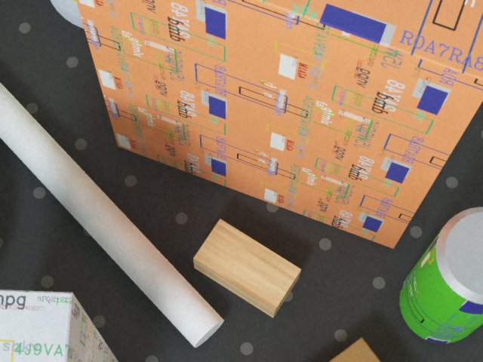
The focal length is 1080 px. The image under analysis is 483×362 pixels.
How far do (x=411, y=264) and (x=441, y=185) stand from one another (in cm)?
5.9

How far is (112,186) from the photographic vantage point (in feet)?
2.34

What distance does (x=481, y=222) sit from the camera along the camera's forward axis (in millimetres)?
569

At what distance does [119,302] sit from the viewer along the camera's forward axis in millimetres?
689

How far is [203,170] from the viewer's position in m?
0.70

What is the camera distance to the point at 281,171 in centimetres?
64.2

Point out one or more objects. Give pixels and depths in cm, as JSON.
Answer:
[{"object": "block", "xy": [246, 268], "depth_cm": 67.1}]

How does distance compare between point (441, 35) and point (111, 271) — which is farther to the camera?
point (111, 271)

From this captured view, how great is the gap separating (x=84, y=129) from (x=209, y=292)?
0.460ft

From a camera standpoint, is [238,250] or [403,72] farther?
[238,250]

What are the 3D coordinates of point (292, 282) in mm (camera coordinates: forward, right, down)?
(668, 32, 63)

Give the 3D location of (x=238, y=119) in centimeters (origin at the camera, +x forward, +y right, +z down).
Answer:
(58.7, -0.1, -3.4)

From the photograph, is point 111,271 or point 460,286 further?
point 111,271

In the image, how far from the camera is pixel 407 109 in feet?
1.62

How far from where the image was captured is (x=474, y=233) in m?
0.57

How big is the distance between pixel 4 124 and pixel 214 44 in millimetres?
241

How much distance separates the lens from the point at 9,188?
711 mm

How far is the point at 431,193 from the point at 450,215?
0.02 metres
